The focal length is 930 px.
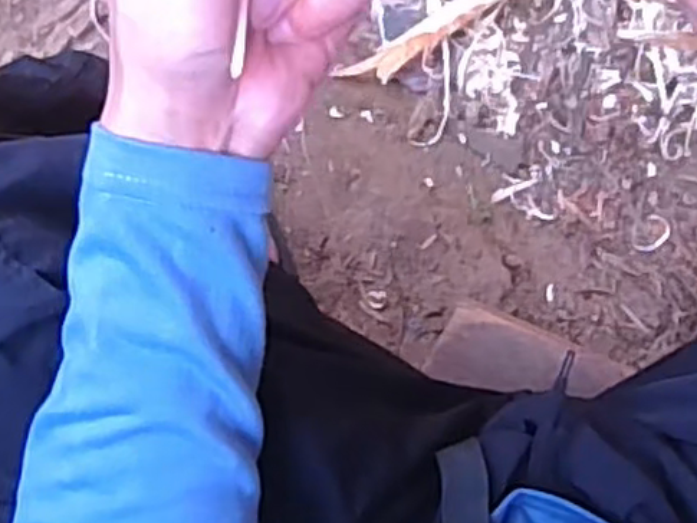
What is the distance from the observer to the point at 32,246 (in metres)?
0.326

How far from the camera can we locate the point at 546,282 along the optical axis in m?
0.811

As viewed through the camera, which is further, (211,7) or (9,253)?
(9,253)

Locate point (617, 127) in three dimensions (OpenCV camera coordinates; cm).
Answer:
(23.8, -11.8, 82.8)

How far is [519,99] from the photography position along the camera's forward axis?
834 millimetres

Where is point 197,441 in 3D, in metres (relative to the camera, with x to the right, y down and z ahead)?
(-0.052, 0.062, 0.317)

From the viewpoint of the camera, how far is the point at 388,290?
77.8 centimetres

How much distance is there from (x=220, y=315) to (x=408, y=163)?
1.700ft

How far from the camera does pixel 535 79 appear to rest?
0.829 meters

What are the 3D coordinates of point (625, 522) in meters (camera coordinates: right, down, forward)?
(0.137, 0.129, 0.451)

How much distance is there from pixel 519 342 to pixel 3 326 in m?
0.424

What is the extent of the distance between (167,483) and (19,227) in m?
0.103

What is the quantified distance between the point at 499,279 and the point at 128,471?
1.693 feet

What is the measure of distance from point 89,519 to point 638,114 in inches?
25.69

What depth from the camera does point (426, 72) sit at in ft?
2.686

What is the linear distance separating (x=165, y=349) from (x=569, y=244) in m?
0.583

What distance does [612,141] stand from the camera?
32.64 inches

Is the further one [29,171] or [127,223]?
[29,171]

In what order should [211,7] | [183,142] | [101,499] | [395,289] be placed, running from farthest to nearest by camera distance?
[395,289], [101,499], [183,142], [211,7]

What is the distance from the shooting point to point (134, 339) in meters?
0.302

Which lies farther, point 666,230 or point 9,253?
point 666,230

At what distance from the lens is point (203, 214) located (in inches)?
11.62

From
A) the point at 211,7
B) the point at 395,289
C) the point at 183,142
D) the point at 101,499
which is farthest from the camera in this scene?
the point at 395,289
